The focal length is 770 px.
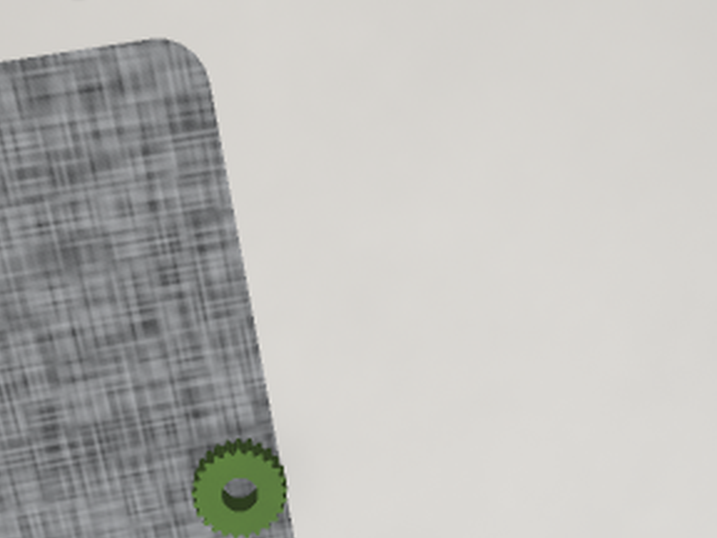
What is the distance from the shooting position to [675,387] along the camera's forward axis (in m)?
0.334

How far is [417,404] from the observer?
0.317m

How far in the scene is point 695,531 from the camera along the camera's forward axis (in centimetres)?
34.5

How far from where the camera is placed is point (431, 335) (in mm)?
314

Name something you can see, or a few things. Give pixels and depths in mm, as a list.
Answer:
- gear (232,506): 300 mm
